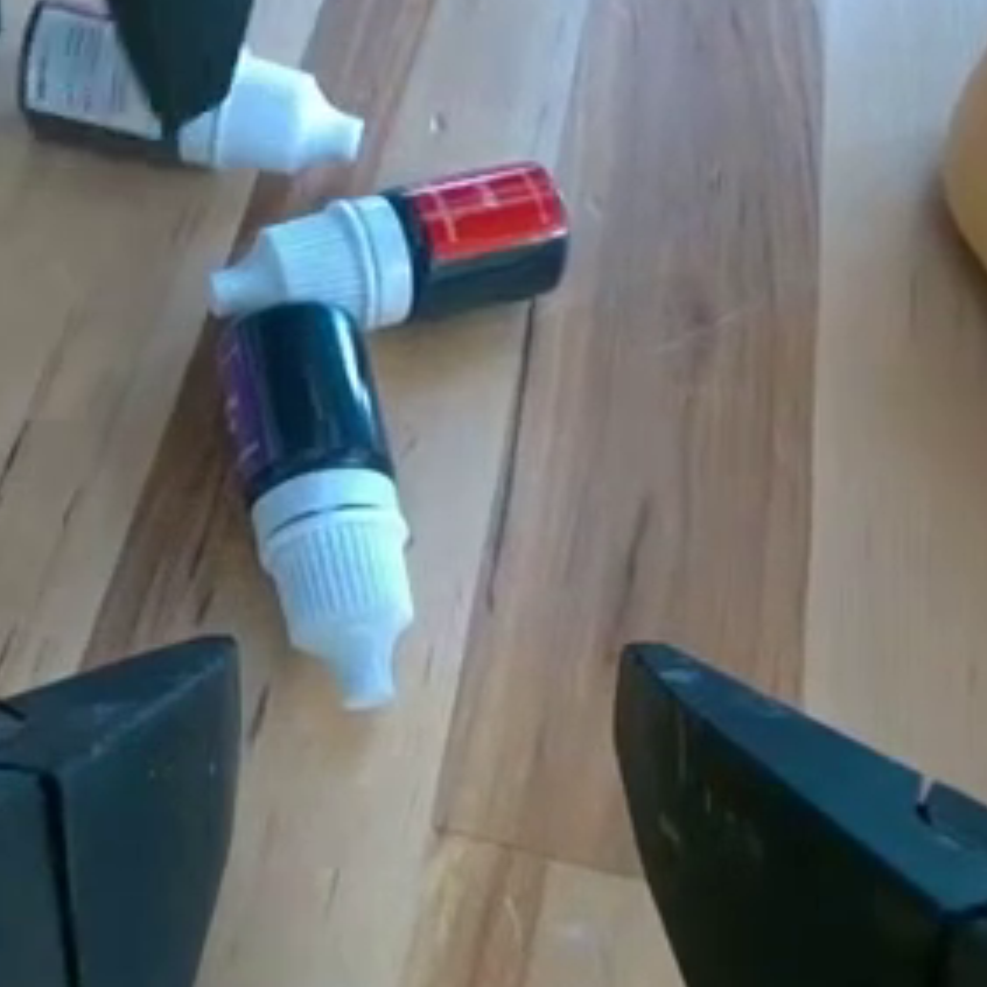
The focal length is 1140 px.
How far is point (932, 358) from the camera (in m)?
0.173
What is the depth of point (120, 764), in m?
0.075
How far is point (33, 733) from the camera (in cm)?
7.7
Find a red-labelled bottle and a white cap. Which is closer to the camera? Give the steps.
Red-labelled bottle: at (442, 246), depth ≈ 15.0 cm
White cap: at (327, 519), depth ≈ 12.9 cm
Comparison: 12.9 < 15.0
Closer to the camera: white cap
